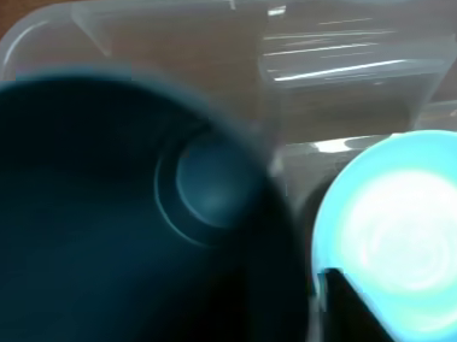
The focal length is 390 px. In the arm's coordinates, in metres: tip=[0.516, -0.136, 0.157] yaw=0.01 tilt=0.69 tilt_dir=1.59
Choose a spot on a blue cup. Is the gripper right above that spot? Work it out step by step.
Blue cup: pixel (439, 233)
Spot straight below the gripper: (286, 256)
Error right in the image ≈ 0.083 m
Error up in the image ≈ 0.014 m
Image right, in the arm's axes = (cos(yaw), sin(yaw)) = (cos(0.01), sin(0.01)) = (1.000, 0.010)
Image up, in the arm's axes = (-sin(yaw), cos(yaw)) = (-0.010, 1.000)
Move = error right × image right + error up × image up = 0.083 × (1.000, 0.010) + 0.014 × (-0.010, 1.000) = (0.083, 0.015) m
Target = tip + move = (0.516, -0.136) + (0.083, 0.015) = (0.599, -0.121) m
Distance to move = √(0.083² + 0.015²) = 0.084 m
Lined up (within 0.02 m)? 0.084 ≥ 0.02, so no
